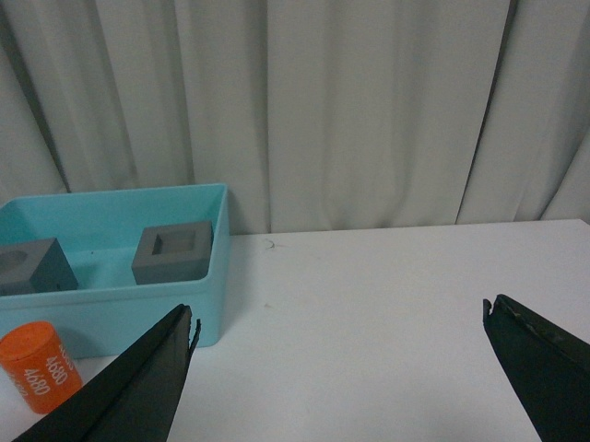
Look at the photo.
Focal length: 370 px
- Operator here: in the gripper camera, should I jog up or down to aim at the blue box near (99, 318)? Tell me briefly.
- Head down to aim at the blue box near (99, 318).
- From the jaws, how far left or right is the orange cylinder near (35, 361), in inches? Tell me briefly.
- Best guess: 9.4 inches left.
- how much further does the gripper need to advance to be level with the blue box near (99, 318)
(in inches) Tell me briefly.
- 7.9 inches in the pointing direction.
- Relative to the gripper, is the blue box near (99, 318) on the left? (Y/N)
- Y
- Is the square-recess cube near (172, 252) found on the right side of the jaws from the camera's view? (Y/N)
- N
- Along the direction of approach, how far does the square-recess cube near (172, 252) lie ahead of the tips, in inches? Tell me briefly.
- Approx. 11.8 inches.
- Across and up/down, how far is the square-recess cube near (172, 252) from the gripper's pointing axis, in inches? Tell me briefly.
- Go 6.3 inches left and 7.4 inches down.
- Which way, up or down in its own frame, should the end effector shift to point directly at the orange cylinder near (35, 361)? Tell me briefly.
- It's down.
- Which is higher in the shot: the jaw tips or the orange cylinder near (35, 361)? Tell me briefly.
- In the shot, the jaw tips appear higher than the orange cylinder near (35, 361).
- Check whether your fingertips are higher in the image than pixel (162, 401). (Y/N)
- Y.
